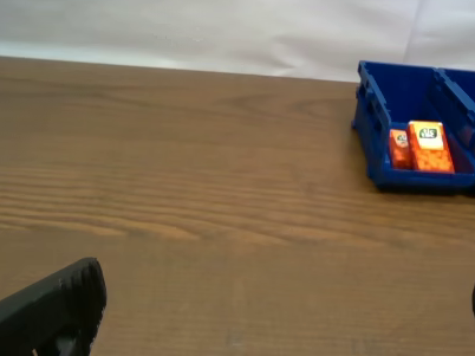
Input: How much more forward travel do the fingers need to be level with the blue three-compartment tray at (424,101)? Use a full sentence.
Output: The fingertips would draw level with the blue three-compartment tray at (424,101) after a forward move of 0.400 meters.
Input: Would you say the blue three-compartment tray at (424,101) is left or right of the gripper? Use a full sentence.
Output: Relative to my fingers, the blue three-compartment tray at (424,101) is on my right.
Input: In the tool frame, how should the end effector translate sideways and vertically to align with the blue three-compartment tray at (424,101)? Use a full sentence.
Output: To center the blue three-compartment tray at (424,101) on the tool axis, the gripper moves 0.157 meters right and 0.095 meters down.
